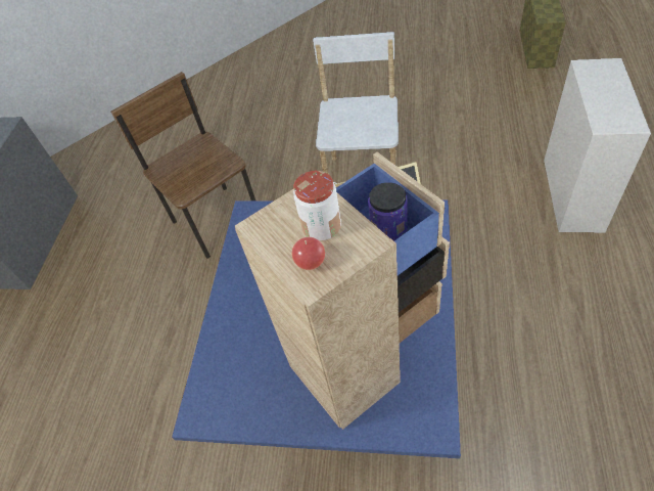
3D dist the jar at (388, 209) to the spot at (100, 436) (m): 2.07
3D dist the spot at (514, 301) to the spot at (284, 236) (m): 1.92
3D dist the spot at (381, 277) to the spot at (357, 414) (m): 0.58
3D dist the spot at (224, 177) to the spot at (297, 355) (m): 1.63
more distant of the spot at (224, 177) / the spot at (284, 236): spot at (224, 177)
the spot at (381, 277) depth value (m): 1.10
